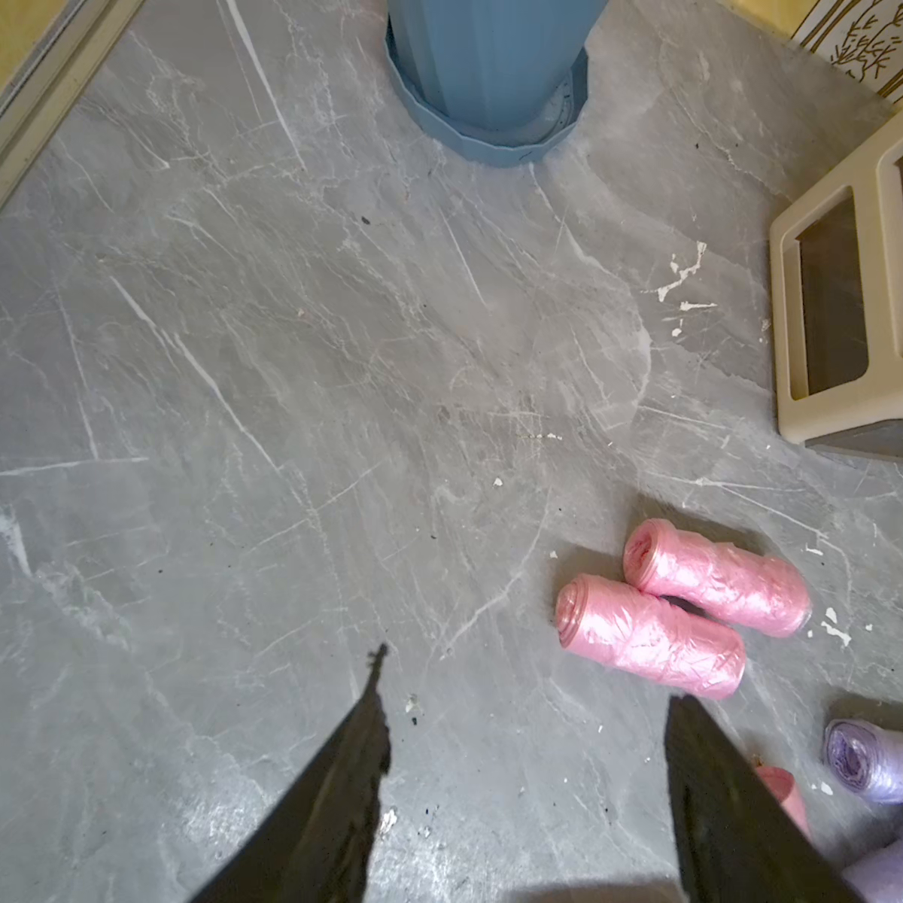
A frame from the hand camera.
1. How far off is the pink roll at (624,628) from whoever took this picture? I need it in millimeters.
255
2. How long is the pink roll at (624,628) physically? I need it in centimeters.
10.3
